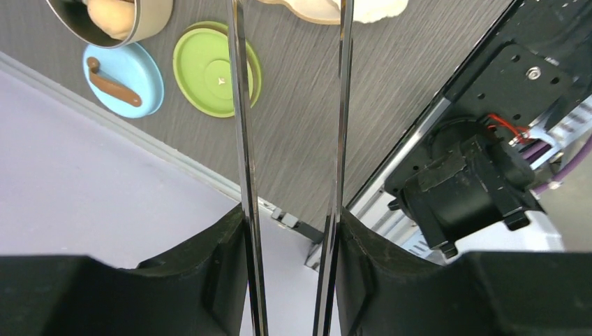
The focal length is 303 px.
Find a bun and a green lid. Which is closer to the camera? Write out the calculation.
Bun: pixel (111, 17), depth ≈ 30.1 cm
Green lid: pixel (216, 66), depth ≈ 35.1 cm
Depths: 30.1 < 35.1
Answer: bun
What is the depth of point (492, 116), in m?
0.296
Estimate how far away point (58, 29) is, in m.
0.401
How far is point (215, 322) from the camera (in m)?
0.077
